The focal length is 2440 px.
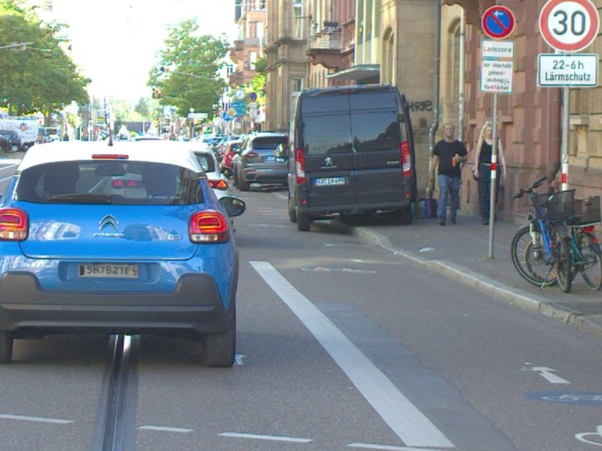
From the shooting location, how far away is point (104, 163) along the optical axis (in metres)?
15.6

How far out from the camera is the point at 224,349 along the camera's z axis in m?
15.7

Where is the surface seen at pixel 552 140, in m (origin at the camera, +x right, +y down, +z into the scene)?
(4.26, -1.44, 41.68)

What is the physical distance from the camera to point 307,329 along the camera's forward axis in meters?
19.5

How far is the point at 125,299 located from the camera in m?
15.1

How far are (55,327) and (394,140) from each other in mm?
27505

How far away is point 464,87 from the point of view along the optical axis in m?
54.7

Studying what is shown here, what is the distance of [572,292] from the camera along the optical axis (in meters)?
24.1

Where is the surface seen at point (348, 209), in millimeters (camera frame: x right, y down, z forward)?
(825, -270, 42455)

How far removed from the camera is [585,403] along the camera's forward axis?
14680mm

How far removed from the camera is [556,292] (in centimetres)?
2412

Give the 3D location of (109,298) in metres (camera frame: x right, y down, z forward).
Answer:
(-1.19, 0.46, 15.12)

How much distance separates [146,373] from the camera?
1570cm

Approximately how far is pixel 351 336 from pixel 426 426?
581 cm
